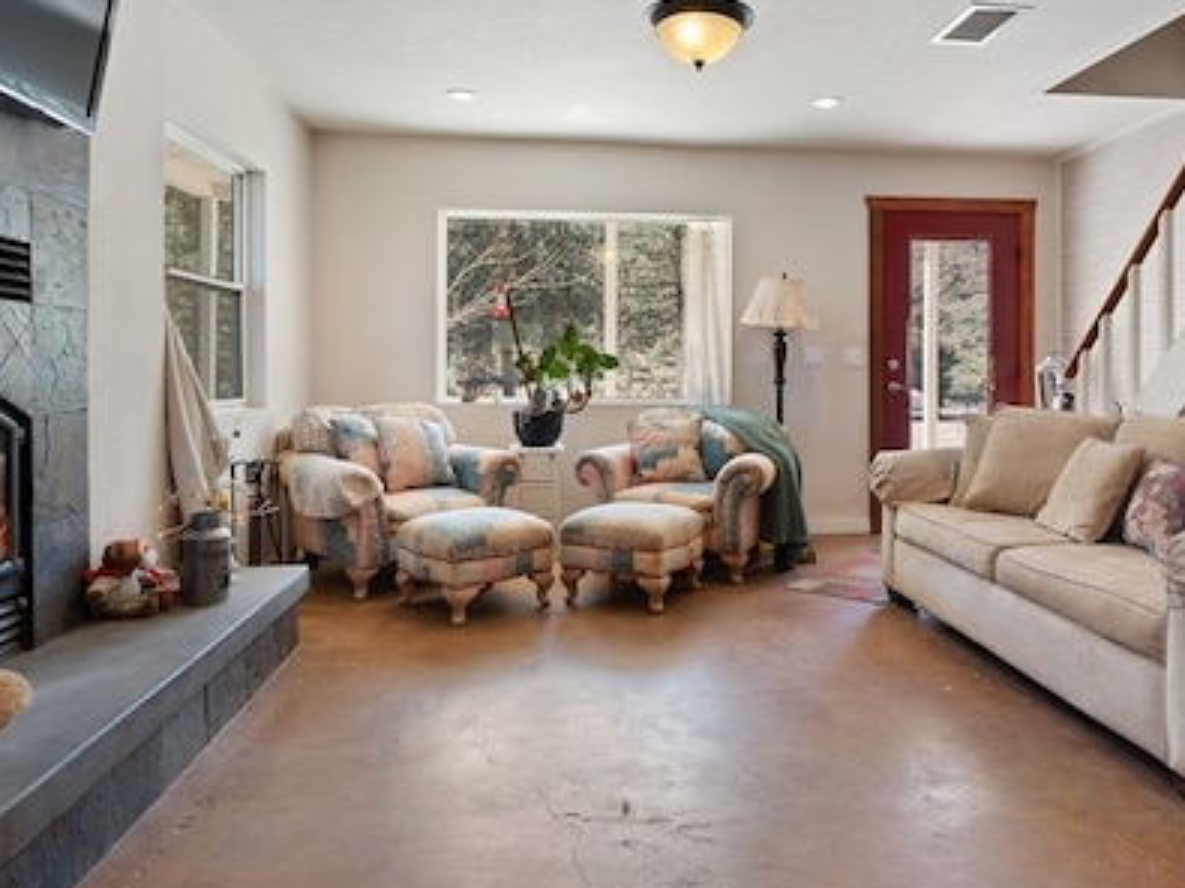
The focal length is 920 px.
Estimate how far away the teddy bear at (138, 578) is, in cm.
277.3
